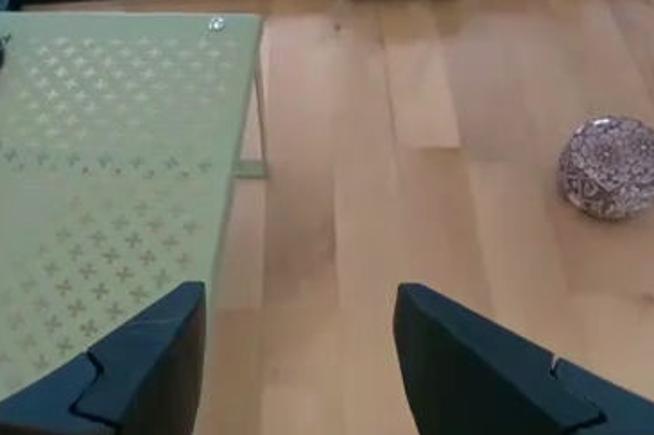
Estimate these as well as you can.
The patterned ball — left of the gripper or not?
No
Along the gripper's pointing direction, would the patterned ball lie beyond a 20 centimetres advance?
Yes
